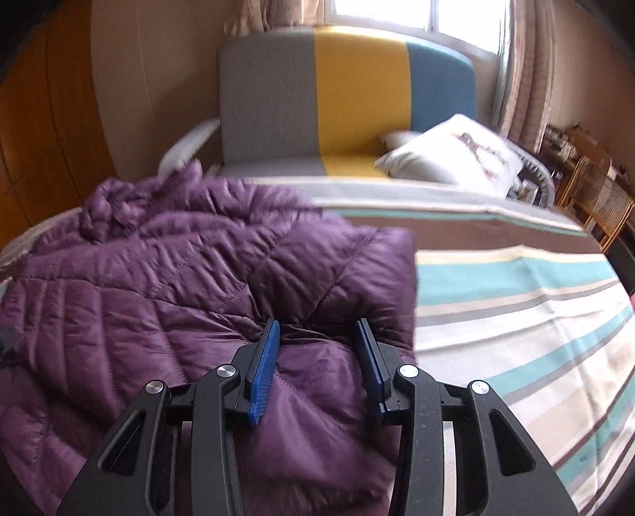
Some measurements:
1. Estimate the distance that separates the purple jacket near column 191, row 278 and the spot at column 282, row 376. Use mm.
86 millimeters
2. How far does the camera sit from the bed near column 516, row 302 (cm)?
16.6 centimeters
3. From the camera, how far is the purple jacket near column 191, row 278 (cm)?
14.0 centimeters
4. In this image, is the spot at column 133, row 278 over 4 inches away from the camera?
yes
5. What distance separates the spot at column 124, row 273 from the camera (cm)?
14.0 centimeters
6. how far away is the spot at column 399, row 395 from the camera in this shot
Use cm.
6.8 centimeters
